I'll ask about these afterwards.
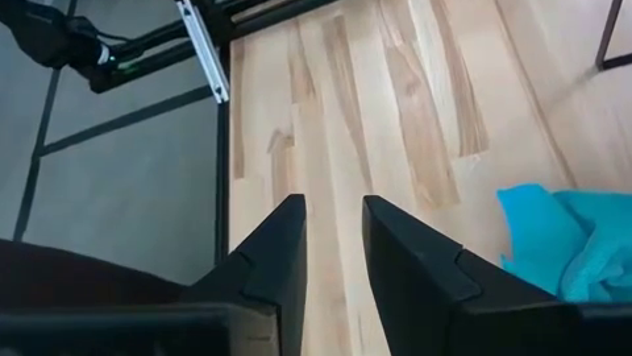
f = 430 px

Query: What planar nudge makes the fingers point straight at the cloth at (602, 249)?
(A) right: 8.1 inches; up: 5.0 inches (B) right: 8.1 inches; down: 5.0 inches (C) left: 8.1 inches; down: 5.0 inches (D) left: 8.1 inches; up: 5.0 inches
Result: B
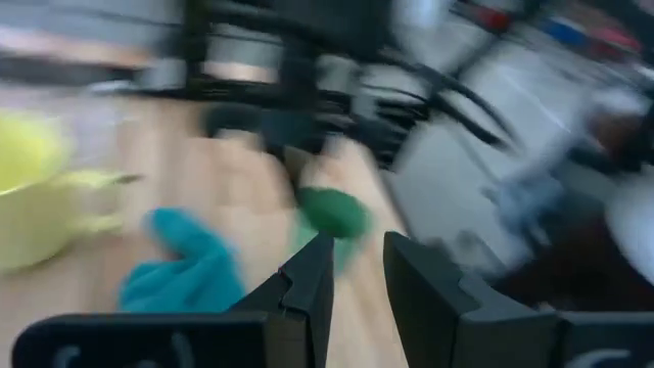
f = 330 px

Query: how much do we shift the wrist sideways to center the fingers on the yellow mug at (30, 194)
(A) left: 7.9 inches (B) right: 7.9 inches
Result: A
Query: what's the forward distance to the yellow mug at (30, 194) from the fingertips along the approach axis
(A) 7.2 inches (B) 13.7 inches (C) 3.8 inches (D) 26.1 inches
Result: C
